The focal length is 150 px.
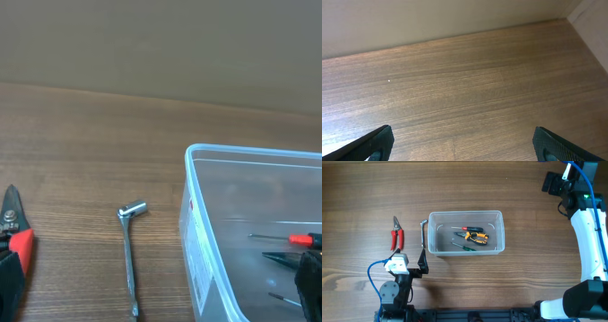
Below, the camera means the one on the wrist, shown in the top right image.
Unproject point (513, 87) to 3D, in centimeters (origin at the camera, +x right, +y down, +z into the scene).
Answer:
(13.4, 2.0, 38.9)

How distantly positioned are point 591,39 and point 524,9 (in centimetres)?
24.0

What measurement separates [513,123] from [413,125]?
0.779ft

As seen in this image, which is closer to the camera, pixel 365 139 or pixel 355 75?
pixel 365 139

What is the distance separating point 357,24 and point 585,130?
23.46 inches

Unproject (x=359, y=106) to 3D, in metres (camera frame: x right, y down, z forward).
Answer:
(-0.251, 0.064, 0.347)

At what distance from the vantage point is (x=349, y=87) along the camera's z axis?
14.37 inches

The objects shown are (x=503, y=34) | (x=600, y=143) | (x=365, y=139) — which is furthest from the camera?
(x=503, y=34)

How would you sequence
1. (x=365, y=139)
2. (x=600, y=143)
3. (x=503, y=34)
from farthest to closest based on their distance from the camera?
(x=503, y=34) → (x=600, y=143) → (x=365, y=139)

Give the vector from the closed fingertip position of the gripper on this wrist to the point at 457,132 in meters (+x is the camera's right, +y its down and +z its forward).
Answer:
(-0.015, 0.086, 0.239)

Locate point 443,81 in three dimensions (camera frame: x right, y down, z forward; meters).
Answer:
(-0.054, 0.004, 0.385)

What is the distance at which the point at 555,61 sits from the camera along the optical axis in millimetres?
431

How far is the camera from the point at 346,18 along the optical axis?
0.31 m

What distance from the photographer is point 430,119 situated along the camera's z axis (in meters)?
0.34

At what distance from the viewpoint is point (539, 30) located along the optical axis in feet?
1.57

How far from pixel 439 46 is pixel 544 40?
335 mm

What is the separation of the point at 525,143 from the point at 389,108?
329 mm

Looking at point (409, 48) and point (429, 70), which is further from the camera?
point (409, 48)

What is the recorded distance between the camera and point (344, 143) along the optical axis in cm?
31.2

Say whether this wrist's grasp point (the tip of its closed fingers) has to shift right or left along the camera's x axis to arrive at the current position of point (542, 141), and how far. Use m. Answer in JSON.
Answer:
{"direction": "right", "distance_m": 0.046}

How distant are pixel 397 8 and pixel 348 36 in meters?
0.15

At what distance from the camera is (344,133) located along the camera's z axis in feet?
1.05

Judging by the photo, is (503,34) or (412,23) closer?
(412,23)

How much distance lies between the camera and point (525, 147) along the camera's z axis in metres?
0.33

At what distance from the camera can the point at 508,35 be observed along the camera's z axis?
1.523 ft

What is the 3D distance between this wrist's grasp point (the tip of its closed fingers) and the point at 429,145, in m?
0.26

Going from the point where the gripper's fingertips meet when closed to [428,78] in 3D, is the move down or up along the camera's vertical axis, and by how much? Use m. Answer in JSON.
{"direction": "up", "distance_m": 0.040}
